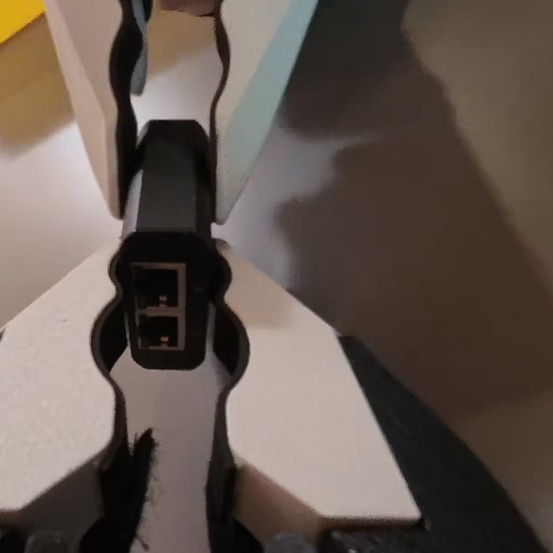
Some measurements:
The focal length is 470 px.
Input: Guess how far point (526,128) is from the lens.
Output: 0.156 m.
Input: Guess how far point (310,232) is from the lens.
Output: 0.164 m.
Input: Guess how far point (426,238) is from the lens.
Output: 0.151 m.
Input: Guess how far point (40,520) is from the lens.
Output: 0.057 m.
